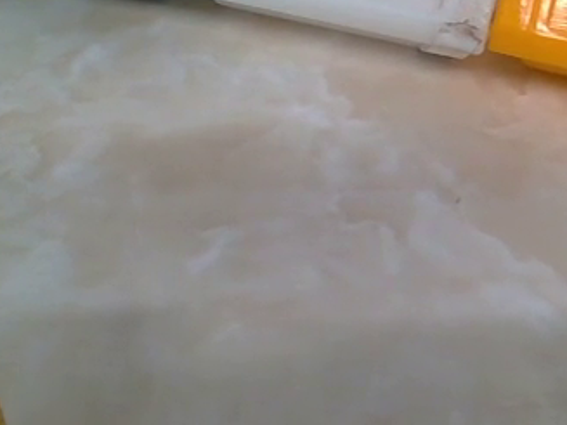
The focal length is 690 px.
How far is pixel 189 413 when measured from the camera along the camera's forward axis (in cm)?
16.8

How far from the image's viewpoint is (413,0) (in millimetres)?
210

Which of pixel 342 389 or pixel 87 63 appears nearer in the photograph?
pixel 342 389

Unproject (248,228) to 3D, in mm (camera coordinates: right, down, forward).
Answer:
(-10, 4, 201)

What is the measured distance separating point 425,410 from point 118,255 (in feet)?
0.314

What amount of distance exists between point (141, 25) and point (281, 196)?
10.8cm

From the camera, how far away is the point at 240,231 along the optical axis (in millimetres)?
201

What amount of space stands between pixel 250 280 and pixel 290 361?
2.7cm

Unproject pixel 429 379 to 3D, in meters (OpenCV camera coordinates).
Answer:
(0.036, 0.041, 0.166)

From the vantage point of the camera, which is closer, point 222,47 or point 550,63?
point 550,63

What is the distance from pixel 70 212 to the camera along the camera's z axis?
0.212 m

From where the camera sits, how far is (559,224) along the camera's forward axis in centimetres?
19.1

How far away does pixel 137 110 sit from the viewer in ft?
0.782

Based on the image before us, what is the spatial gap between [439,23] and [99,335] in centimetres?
13.4

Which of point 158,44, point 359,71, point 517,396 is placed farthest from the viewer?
point 158,44

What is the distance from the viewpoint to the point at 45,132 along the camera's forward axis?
235 mm

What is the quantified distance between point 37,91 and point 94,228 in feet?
0.235

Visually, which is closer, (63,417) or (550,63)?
(63,417)

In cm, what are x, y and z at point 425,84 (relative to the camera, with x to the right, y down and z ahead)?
(5.0, -4.5, 23.3)

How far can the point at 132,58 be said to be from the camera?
0.257 meters

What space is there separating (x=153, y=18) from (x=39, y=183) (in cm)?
8.8

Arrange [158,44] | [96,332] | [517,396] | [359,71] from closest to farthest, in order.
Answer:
[517,396] → [96,332] → [359,71] → [158,44]

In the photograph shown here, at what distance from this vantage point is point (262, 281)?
0.189 meters
